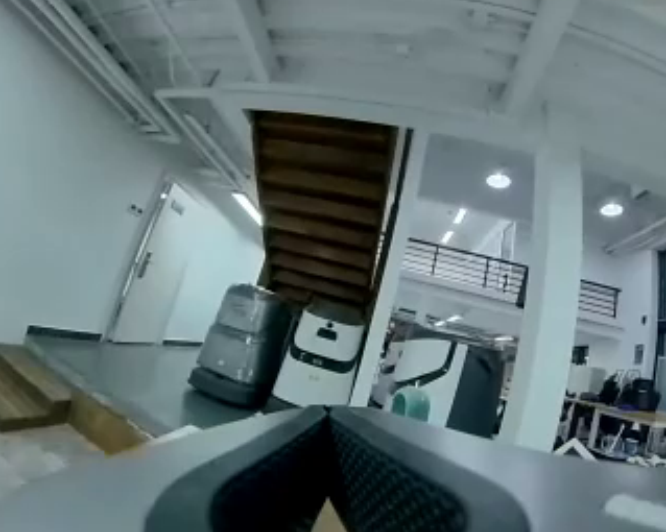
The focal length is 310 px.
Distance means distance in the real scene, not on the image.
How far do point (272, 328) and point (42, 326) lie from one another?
212.3 cm

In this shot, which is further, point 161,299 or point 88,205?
point 161,299

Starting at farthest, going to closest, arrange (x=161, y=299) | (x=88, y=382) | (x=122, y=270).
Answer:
(x=161, y=299)
(x=122, y=270)
(x=88, y=382)

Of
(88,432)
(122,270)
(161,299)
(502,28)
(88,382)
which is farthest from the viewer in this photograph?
(161,299)

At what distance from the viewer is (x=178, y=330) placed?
4254 mm

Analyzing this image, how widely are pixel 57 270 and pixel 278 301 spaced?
81.05 inches

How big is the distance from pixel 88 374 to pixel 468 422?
270.9 centimetres

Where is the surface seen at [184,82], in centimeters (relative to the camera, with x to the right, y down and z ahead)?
(-131.5, -163.1, 237.7)

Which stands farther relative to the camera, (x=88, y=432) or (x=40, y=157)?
(x=40, y=157)

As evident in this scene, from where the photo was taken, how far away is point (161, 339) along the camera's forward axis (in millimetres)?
3886

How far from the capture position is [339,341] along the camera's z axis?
7.940 ft

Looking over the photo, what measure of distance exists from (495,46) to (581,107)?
739 millimetres

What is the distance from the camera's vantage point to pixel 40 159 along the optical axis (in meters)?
1.845

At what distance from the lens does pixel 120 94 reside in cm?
224.3

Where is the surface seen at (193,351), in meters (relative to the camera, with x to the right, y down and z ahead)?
(-2.003, 1.243, 4.210)

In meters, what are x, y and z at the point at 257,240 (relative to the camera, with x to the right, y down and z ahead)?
(-1.398, -0.467, 5.720)

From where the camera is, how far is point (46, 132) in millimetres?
1827

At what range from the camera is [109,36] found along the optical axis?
1872 mm

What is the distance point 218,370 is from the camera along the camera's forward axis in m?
2.594

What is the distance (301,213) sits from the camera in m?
3.141

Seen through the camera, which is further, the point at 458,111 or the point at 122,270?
the point at 122,270

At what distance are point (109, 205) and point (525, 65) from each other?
139.54 inches

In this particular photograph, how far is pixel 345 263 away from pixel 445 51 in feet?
7.350
